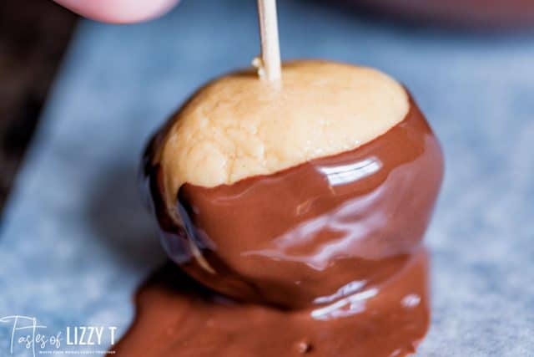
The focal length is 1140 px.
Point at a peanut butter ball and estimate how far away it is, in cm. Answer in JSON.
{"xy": [294, 184], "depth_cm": 11.5}
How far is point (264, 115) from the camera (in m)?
0.118
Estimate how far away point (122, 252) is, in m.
0.137
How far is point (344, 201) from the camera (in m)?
0.115
